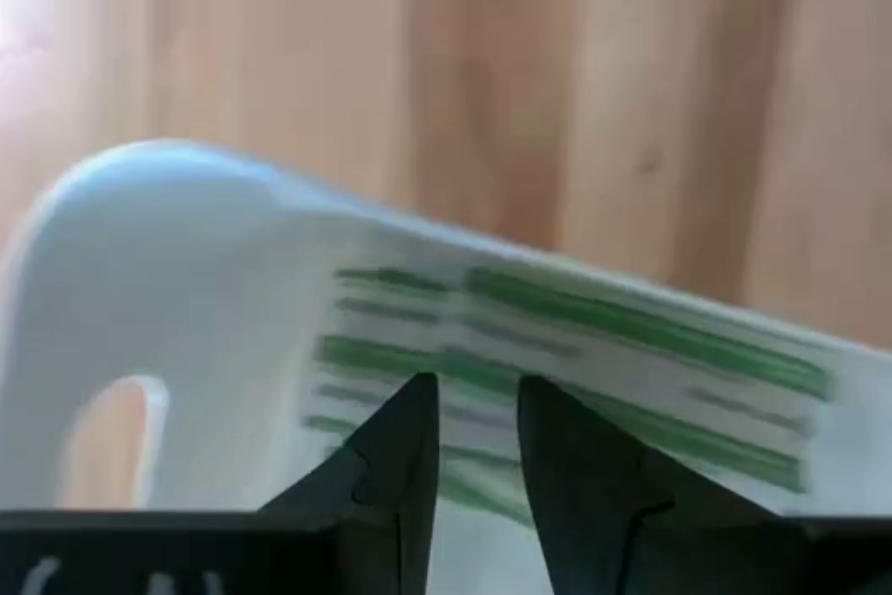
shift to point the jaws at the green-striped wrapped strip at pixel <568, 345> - Right by 0.02 m / up by 0.01 m
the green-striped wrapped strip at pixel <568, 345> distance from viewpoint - 0.12 m
